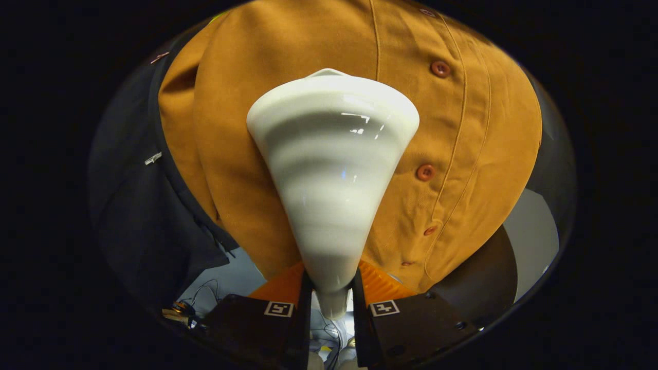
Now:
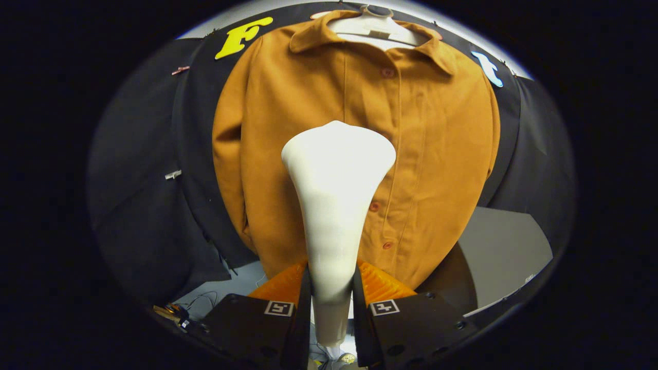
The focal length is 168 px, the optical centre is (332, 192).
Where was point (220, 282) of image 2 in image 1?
[219, 268]
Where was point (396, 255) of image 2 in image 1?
[435, 241]
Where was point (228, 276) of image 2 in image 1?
[226, 260]
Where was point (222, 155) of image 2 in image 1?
[170, 111]
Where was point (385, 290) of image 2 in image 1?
on the gripper
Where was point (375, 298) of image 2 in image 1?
on the gripper
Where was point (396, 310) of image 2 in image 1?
on the gripper
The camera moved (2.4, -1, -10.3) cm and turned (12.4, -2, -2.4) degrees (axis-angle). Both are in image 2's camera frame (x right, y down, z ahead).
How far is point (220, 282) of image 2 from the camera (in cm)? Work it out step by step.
In image 1: (219, 268)
Lens distortion: too large to triangulate
Depth ≈ 88.9 cm
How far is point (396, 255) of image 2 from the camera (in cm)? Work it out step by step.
In image 1: (435, 241)
Lens distortion: too large to triangulate
Depth ≈ 24.7 cm
